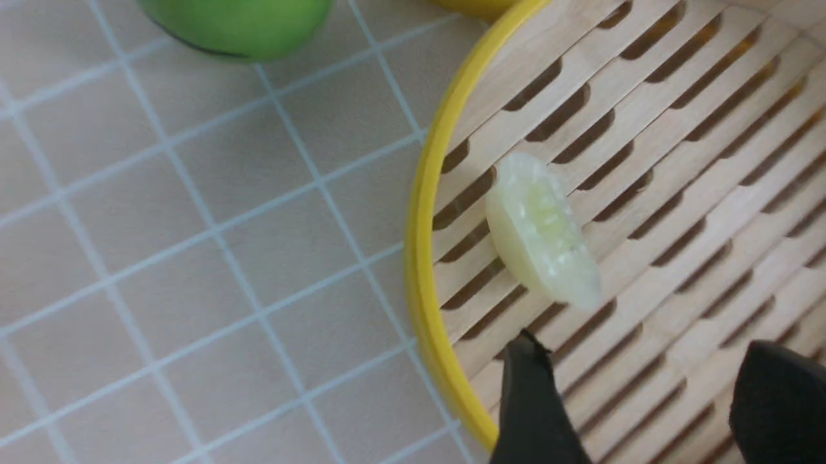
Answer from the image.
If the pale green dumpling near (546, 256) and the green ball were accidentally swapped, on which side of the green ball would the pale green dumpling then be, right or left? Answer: Left
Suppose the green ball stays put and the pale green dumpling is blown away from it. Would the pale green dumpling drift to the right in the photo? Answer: Yes
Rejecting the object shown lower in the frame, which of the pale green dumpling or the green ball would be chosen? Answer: The green ball
